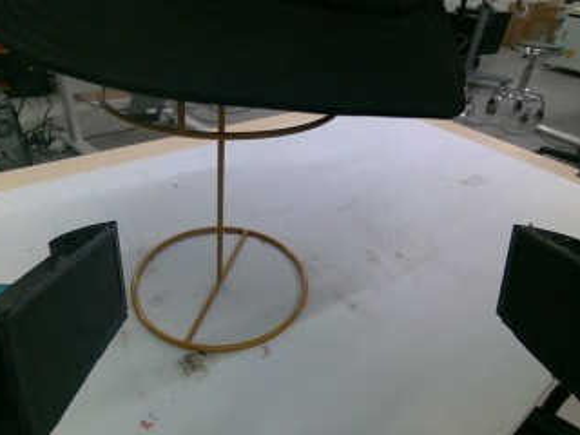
range to the spot at pixel (64, 189) (millimetres):
464
further back: the spot at pixel (20, 243) or the spot at pixel (301, 211):
spot at pixel (301, 211)
which nearer the spot at pixel (443, 310) vs the spot at pixel (341, 171):
spot at pixel (443, 310)
camera range to the spot at pixel (200, 374) (millimetres):
280
